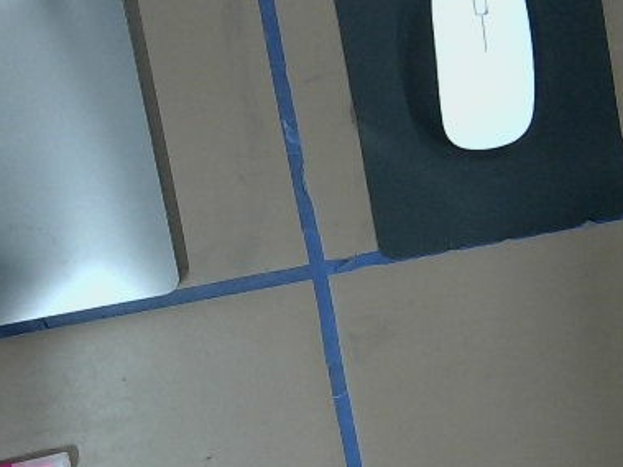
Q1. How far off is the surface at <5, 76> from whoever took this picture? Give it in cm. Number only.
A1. 47.0

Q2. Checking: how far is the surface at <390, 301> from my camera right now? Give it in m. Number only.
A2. 0.495

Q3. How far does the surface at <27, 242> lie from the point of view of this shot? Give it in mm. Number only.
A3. 476

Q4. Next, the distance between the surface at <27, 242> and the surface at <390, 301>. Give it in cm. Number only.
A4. 23.4

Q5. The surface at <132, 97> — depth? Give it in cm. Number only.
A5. 47.4

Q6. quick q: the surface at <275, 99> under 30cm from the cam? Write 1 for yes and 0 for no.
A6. 0

